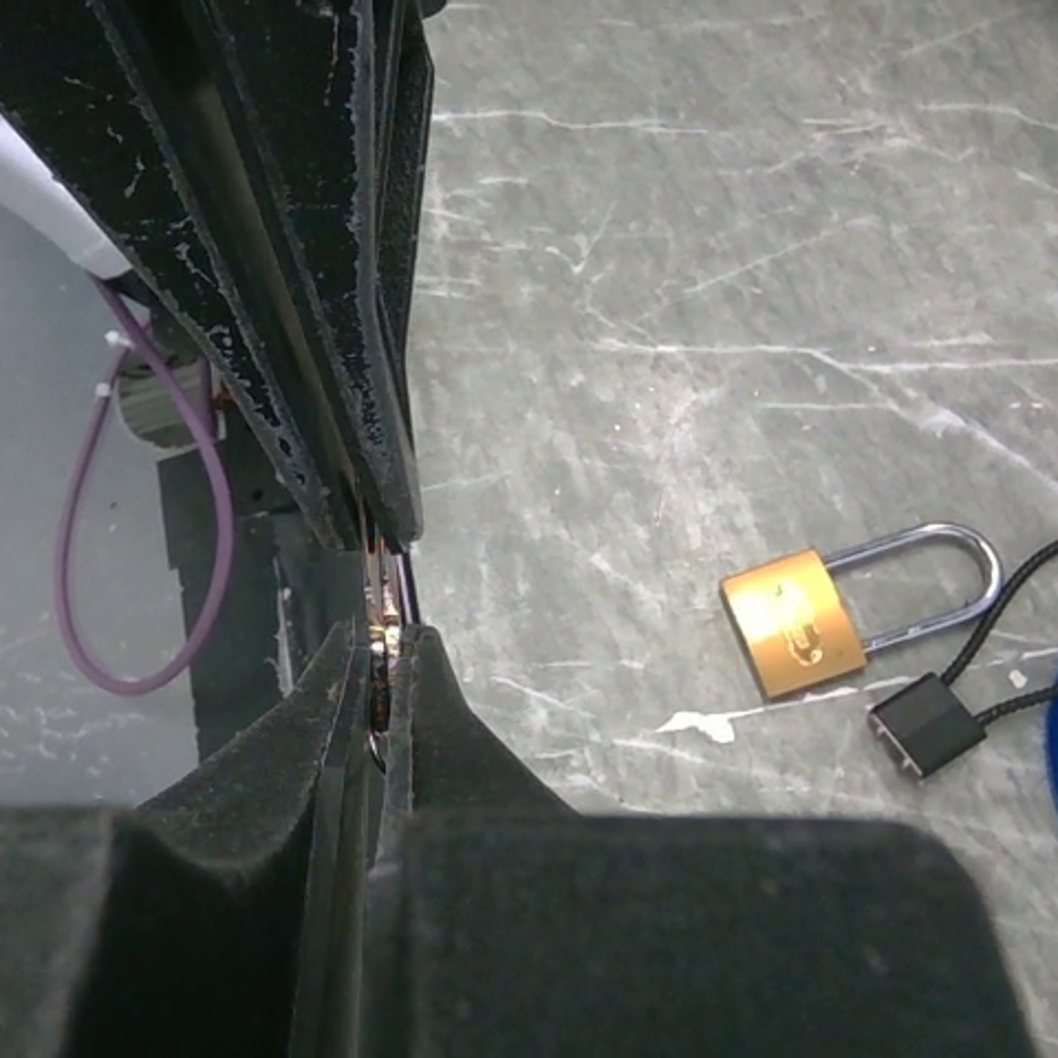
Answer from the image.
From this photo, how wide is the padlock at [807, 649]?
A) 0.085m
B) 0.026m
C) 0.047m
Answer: C
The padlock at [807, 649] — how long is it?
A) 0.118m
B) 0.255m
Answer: A
